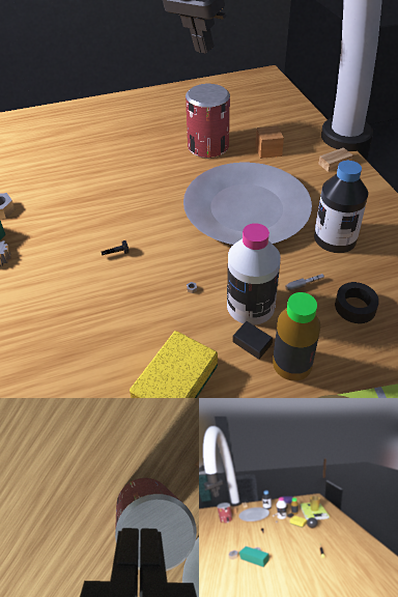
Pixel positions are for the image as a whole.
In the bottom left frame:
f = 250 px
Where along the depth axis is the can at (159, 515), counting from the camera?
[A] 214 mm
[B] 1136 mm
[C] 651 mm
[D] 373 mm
A
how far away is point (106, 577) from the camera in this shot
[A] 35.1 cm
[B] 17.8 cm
A
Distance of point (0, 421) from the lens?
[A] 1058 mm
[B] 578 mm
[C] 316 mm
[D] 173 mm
C
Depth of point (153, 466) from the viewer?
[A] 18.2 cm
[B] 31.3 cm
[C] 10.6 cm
B
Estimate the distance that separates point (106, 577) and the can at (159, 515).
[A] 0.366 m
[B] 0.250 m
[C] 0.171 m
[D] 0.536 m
C
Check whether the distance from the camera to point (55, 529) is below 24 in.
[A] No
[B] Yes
B
